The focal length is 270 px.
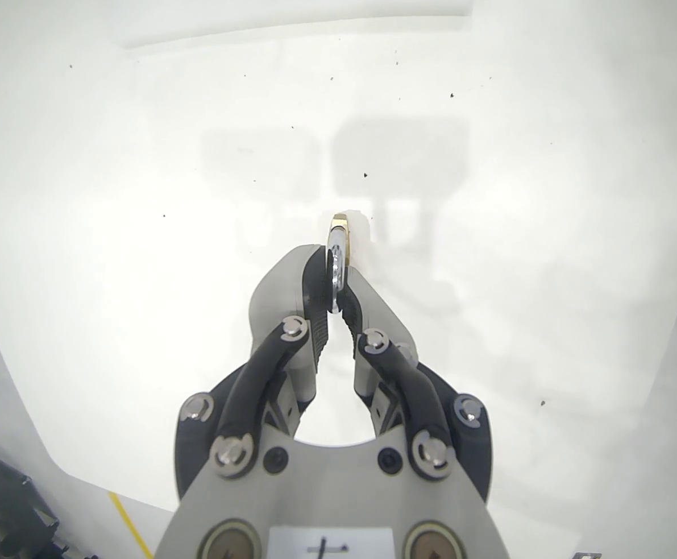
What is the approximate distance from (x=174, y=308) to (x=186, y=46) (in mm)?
177

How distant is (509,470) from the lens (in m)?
0.210

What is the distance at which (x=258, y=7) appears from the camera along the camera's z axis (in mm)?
133

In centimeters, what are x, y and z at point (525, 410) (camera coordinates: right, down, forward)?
(13.4, 9.4, 18.9)

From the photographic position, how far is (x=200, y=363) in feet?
0.745

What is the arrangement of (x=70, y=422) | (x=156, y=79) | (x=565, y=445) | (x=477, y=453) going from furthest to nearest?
(x=70, y=422) > (x=565, y=445) > (x=156, y=79) > (x=477, y=453)

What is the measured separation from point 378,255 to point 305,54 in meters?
0.117

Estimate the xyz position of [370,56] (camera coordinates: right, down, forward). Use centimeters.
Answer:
(1.6, -11.5, 13.3)

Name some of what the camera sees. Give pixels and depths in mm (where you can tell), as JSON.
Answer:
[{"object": "white table", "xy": [153, 141], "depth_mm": 169}, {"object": "small padlock", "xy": [340, 231]}]

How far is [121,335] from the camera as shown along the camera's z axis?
0.236m

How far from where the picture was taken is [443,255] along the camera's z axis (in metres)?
0.162

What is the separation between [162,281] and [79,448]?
30.9 cm

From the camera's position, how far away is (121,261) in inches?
8.16

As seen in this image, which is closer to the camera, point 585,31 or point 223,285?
point 585,31

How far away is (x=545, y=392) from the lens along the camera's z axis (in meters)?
0.182

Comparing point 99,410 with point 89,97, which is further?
point 99,410

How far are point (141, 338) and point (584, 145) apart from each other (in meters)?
0.338

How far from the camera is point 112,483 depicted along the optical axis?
334 mm
